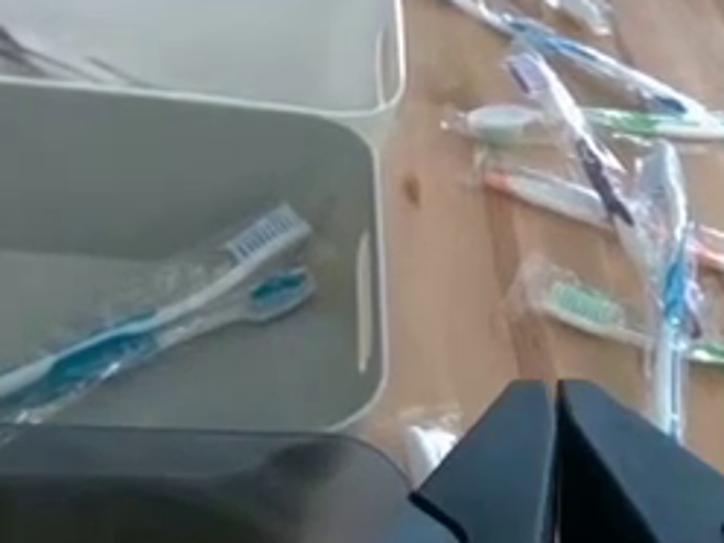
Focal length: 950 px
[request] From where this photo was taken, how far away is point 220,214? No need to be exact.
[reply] roughly 38 cm
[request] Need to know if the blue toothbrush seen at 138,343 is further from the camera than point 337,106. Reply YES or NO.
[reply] NO
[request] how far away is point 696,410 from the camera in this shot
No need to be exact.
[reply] roughly 39 cm
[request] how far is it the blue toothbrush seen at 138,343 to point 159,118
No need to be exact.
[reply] roughly 8 cm
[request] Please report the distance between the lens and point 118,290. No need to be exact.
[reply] roughly 38 cm
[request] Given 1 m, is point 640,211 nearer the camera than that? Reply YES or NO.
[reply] YES
